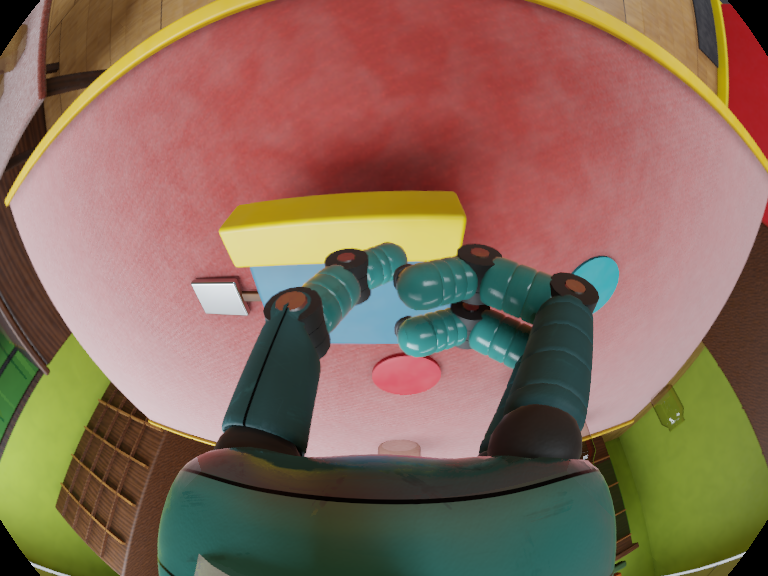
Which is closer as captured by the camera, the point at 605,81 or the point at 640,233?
the point at 605,81

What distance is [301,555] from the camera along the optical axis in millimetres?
18

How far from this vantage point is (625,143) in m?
0.205

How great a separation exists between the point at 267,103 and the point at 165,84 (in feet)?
0.501

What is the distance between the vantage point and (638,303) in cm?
35.5

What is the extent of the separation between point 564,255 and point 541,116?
185 mm

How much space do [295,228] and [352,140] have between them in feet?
0.423

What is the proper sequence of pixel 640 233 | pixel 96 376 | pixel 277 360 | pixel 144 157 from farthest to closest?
pixel 96 376
pixel 640 233
pixel 144 157
pixel 277 360

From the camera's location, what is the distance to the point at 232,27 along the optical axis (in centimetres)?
15.2

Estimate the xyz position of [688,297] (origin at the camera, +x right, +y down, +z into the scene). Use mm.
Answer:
(722, 23, 343)

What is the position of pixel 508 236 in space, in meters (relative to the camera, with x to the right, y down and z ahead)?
(0.149, -0.062, 0.297)

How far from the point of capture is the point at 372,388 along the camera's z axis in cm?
48.8

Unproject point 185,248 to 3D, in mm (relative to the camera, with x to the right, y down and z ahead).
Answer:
(-285, -57, 313)

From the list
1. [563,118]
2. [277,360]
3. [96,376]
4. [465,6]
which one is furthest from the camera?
[96,376]

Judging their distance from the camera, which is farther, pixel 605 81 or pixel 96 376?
pixel 96 376

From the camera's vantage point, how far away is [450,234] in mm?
175

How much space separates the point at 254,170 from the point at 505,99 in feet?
0.902

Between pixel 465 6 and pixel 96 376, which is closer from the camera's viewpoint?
pixel 465 6

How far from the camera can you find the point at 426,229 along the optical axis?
17.2 cm

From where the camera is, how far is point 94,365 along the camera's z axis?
82.01 inches

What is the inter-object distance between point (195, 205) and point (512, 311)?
36.1cm

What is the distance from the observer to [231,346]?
43.4 cm

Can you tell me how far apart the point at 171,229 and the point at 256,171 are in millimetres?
171
